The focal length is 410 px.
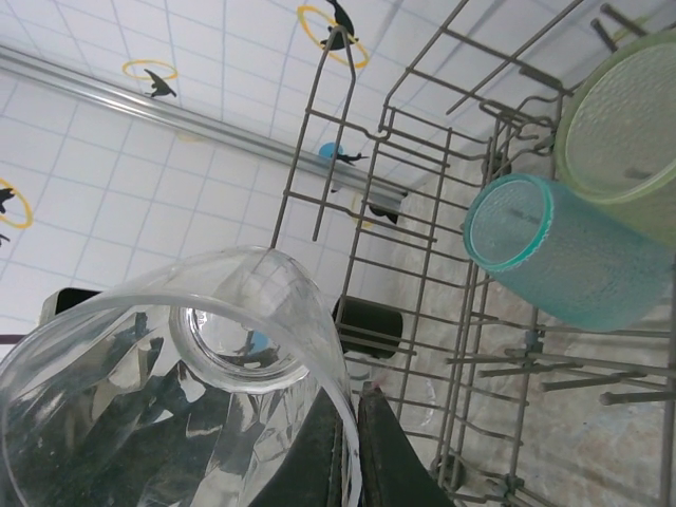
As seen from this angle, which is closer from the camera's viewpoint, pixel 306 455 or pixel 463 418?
pixel 306 455

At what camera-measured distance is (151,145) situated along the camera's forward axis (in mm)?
752

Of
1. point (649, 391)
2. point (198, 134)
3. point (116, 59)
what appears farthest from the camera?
point (198, 134)

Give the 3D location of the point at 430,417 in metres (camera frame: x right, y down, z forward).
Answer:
(0.106, 0.195, 0.491)

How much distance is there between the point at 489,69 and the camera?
486 mm

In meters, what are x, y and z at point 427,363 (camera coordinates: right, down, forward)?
(0.111, 0.143, 0.537)

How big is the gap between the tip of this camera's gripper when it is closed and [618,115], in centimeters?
13.4

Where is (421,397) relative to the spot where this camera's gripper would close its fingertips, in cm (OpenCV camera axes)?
(10.0, 14.9, 43.2)

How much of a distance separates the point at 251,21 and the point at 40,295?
0.546 meters

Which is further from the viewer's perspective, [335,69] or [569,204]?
[335,69]

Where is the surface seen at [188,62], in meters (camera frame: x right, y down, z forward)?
(-0.229, -0.285, 0.611)

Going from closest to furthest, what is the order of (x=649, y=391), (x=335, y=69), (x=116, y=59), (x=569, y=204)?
(x=569, y=204) → (x=649, y=391) → (x=335, y=69) → (x=116, y=59)

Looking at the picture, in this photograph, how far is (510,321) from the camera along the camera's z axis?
40.4cm

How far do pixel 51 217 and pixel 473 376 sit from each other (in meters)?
0.704

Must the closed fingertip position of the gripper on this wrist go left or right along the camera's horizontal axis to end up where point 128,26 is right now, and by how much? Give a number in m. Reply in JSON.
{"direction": "left", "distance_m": 0.296}

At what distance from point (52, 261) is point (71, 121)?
9.73 inches

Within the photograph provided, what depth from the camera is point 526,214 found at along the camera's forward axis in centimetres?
20.6

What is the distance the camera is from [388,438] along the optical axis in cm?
6.6

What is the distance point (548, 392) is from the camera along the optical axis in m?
0.335

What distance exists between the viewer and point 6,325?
2.130 feet

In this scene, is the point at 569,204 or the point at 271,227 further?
the point at 271,227

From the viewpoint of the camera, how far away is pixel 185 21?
52.8cm

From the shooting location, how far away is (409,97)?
571mm

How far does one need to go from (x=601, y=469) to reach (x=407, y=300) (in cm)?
39.6

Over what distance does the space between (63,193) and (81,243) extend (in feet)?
0.299

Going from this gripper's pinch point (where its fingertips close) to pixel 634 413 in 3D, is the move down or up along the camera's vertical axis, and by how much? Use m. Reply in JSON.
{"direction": "down", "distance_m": 0.069}

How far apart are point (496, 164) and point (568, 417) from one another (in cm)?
27.0
